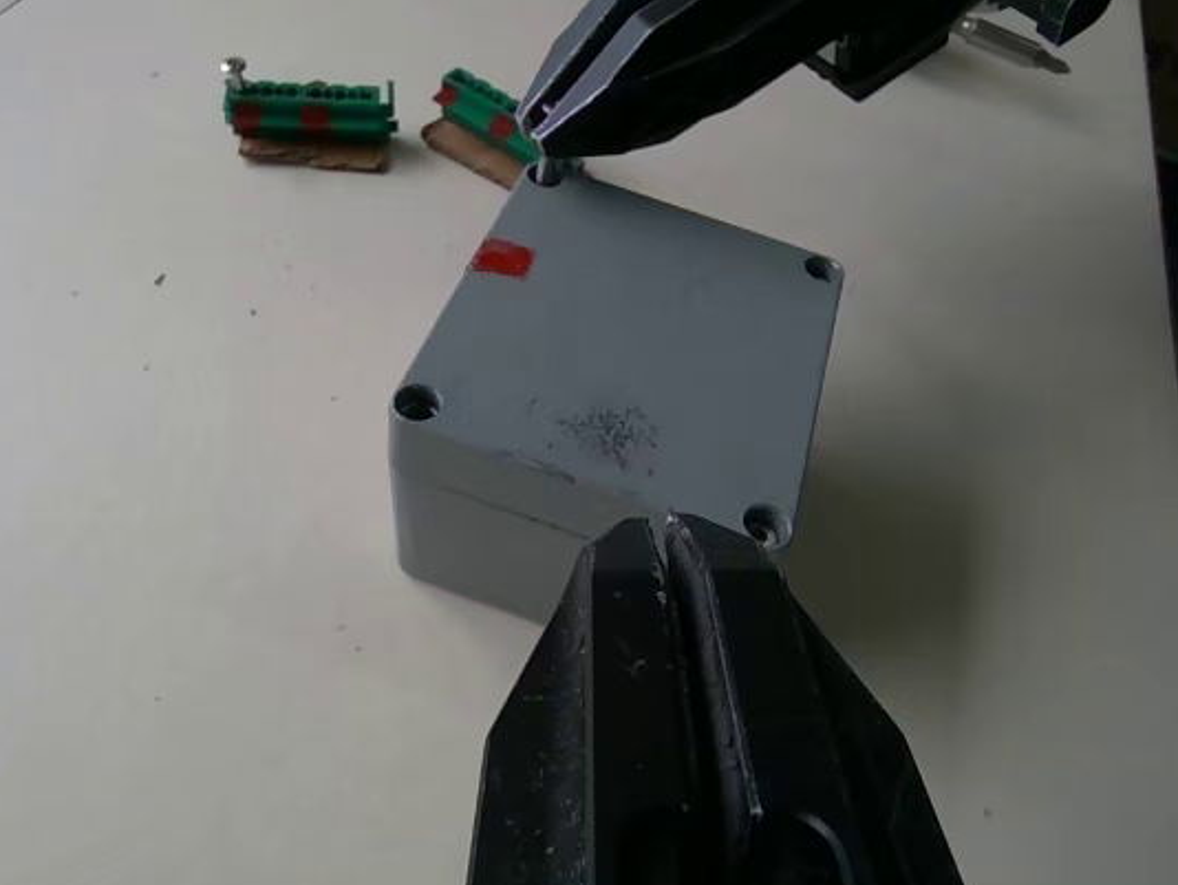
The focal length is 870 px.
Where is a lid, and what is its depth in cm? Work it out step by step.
Location: (623, 378)
Edges: (447, 311), (811, 432)
Span in pixels = sqrt((811 - 447)**2 + (432 - 311)**2) = 384 px
Real span ~ 7.1 cm
Distance from the camera = focal length * real span / span in pixels = 870 * 7.1 / 384 = 16.1 cm
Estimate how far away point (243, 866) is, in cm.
16.0
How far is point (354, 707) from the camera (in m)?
0.177
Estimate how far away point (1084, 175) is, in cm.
33.0
